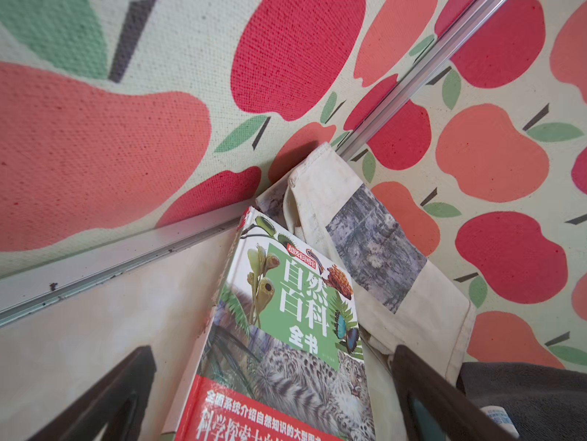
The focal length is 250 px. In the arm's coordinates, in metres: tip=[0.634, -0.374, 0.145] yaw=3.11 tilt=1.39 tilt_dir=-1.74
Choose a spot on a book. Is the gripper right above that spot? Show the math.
Book: pixel (273, 382)
Where the gripper would land: (176, 418)
Error right in the image ≈ 0.070 m
Error up in the image ≈ 0.030 m
Image right, in the arm's axes = (cos(yaw), sin(yaw)) = (cos(3.11), sin(3.11)) = (-1.000, 0.032)
Image up, in the arm's axes = (-sin(yaw), cos(yaw)) = (-0.032, -1.000)
Move = error right * image right + error up * image up = 0.070 * (-1.000, 0.032) + 0.030 * (-0.032, -1.000) = (-0.071, -0.028) m
Target = tip + move = (0.634, -0.374) + (-0.071, -0.028) = (0.563, -0.402) m
Length of the move = sqrt((-0.071)^2 + (-0.028)^2) = 0.076 m
Lined up (within 0.02 m)? 0.076 >= 0.02, so no
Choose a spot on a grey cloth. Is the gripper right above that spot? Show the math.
Grey cloth: pixel (557, 403)
Where the gripper would land: (176, 418)
Error right in the image ≈ 0.328 m
Error up in the image ≈ 0.032 m
Image right, in the arm's axes = (cos(yaw), sin(yaw)) = (cos(3.11), sin(3.11)) = (-1.000, 0.032)
Image up, in the arm's axes = (-sin(yaw), cos(yaw)) = (-0.032, -1.000)
Move = error right * image right + error up * image up = 0.328 * (-1.000, 0.032) + 0.032 * (-0.032, -1.000) = (-0.329, -0.022) m
Target = tip + move = (0.634, -0.374) + (-0.329, -0.022) = (0.305, -0.396) m
Length of the move = sqrt((-0.329)^2 + (-0.022)^2) = 0.330 m
Lined up (within 0.02 m)? 0.330 >= 0.02, so no
